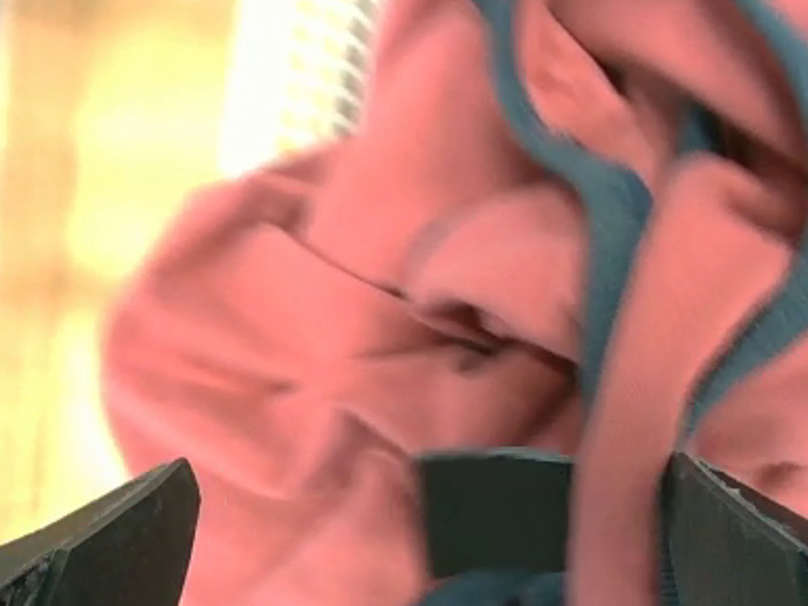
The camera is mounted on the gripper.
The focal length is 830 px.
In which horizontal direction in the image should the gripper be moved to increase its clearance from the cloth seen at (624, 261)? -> left
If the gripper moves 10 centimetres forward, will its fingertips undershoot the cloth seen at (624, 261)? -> no
